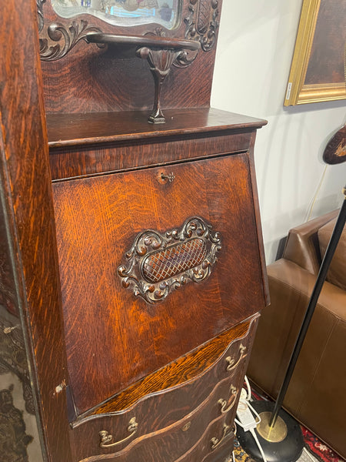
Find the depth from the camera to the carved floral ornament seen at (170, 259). Approx. 1.21 metres.
